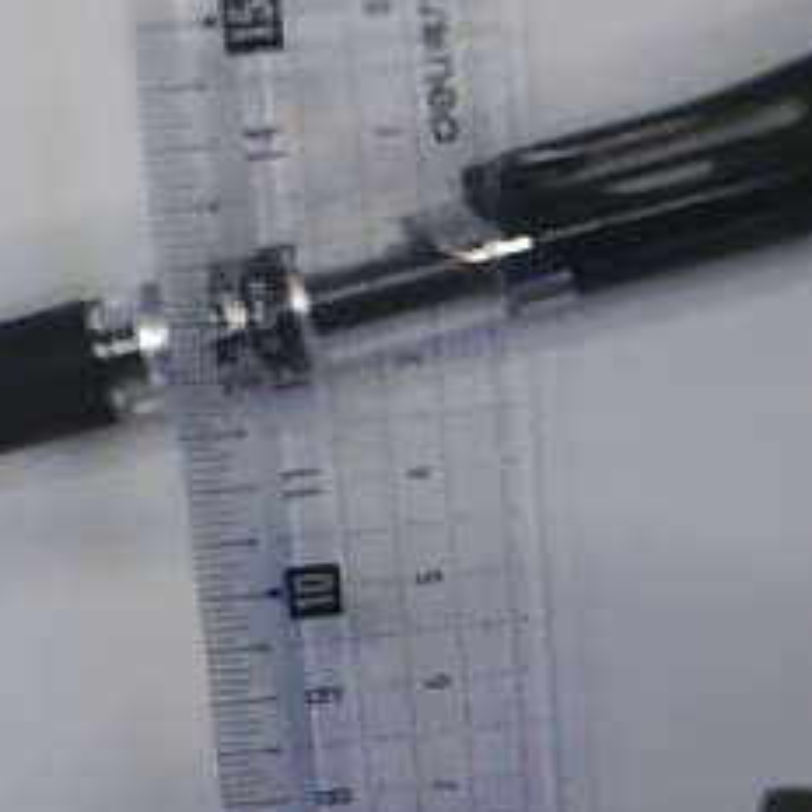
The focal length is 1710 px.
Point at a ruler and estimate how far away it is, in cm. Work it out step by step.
Pixel: (334, 64)
Edges: (209, 674), (544, 647)
Size in the image = √((544 − 209)² + (674 − 647)²) = 336 px
True size ≈ 3.3 cm
Depth = focal length × true size ÷ size in the image = 1710 × 3.3 ÷ 336 = 16.8 cm
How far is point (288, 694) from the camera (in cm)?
16.8
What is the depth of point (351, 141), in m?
0.155
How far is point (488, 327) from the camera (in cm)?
16.1
